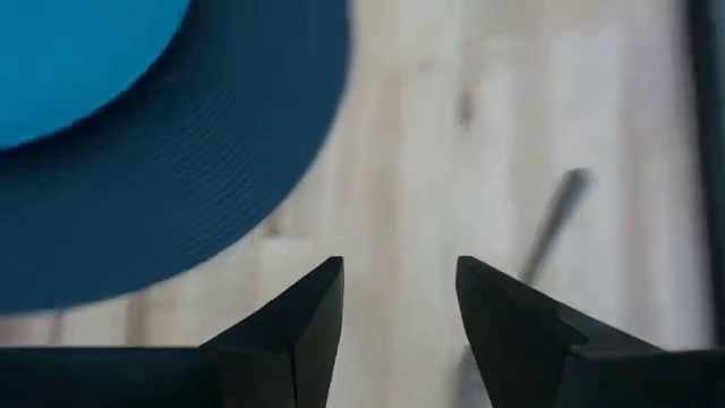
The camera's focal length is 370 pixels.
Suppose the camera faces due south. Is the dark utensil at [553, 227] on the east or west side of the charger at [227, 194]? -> west
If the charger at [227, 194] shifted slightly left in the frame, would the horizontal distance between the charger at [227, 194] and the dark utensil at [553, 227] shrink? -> no
